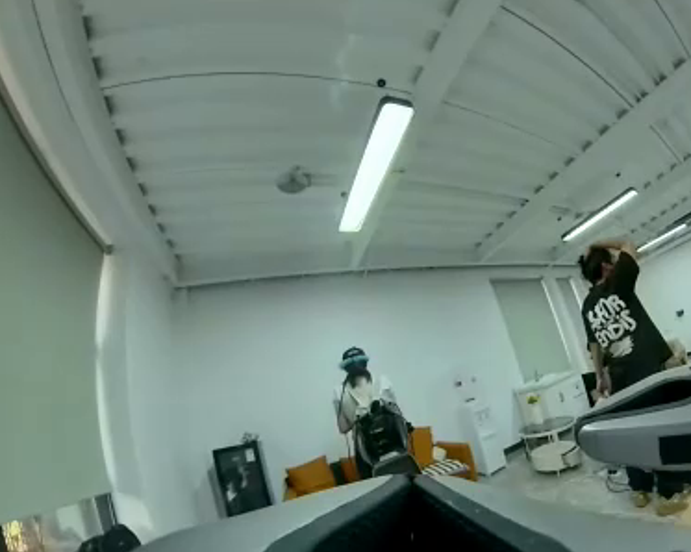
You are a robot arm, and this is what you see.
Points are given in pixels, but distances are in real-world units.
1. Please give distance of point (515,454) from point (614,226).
It's about 4.99 meters.
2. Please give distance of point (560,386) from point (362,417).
It's about 3.41 meters.
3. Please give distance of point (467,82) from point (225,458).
It's about 3.83 meters.
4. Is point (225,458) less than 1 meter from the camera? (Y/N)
N.
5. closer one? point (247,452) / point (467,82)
That's point (467,82).
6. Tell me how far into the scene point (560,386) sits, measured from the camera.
3.16 meters or so.
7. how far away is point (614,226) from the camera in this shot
It's roughly 4.15 meters from the lens.
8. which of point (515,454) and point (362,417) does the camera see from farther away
point (515,454)
